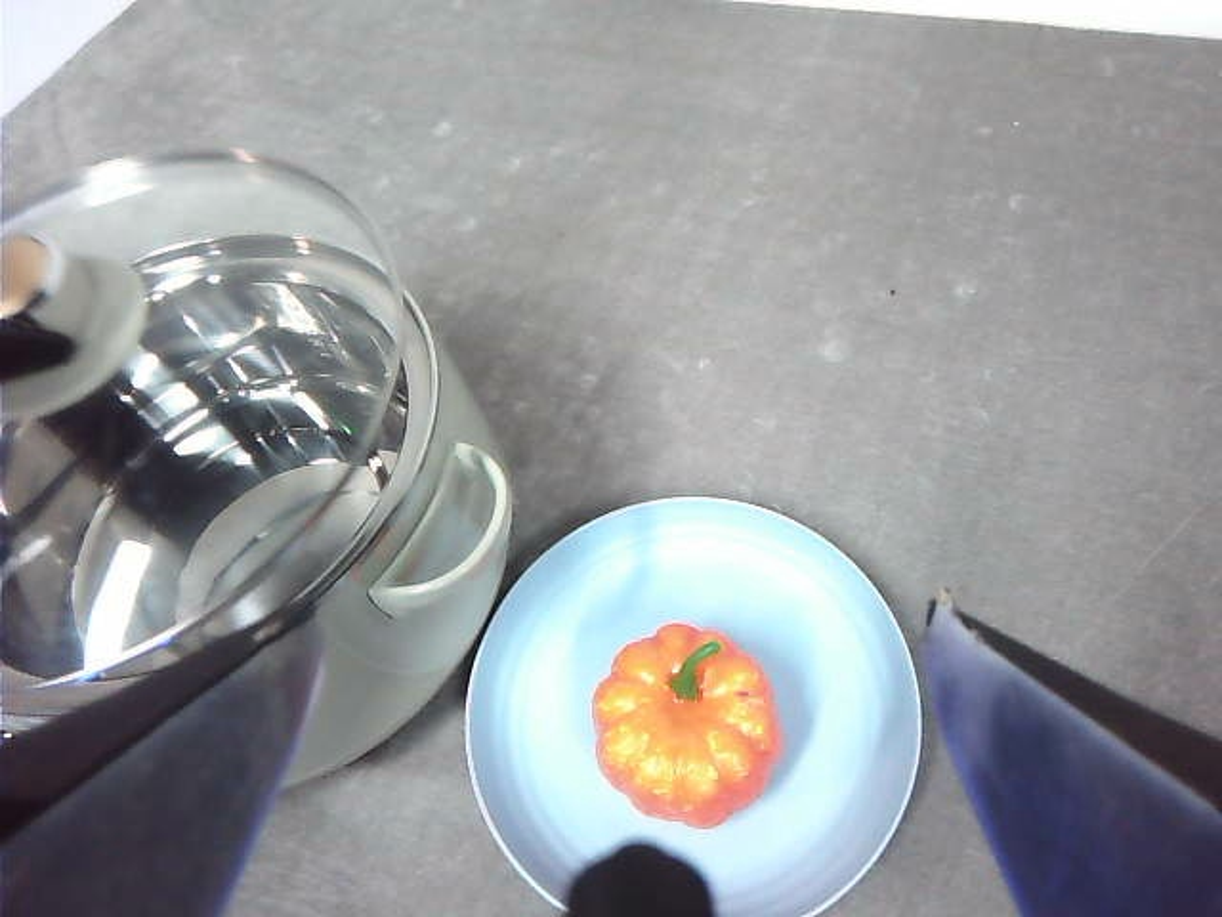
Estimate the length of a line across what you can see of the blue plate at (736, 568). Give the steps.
Physical size ≈ 19.8 cm
Opposite edges: (468, 707), (919, 707)
Size in the image = 919 - 468 = 451 px
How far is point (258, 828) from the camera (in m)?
0.111
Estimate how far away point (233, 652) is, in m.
0.106
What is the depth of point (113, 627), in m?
0.409
